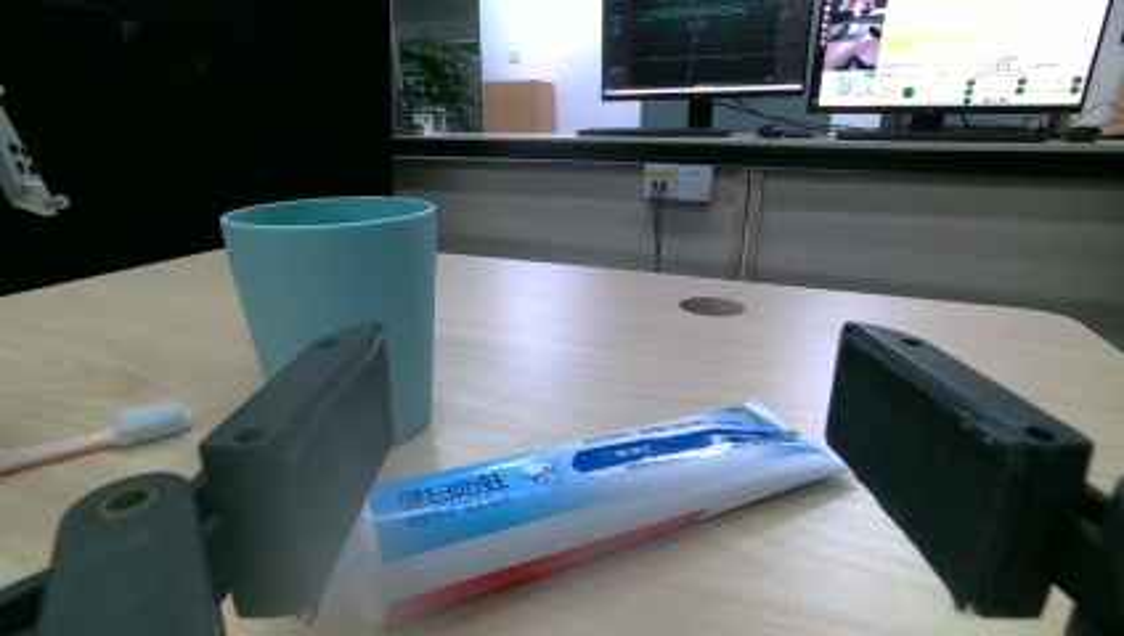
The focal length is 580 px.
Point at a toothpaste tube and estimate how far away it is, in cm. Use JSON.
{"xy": [465, 528], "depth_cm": 16.0}
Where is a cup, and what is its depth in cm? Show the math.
Position in the image: (332, 258)
Edges: (247, 319), (433, 319)
Size in pixels = 433 − 247 = 186 px
Physical size ≈ 7.2 cm
Distance = focal length × physical size / size in pixels = 580 × 7.2 / 186 = 22.5 cm
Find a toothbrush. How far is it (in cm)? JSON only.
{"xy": [155, 420], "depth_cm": 26.3}
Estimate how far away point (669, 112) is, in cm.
207.9
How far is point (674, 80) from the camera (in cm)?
172.6
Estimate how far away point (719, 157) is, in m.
1.249
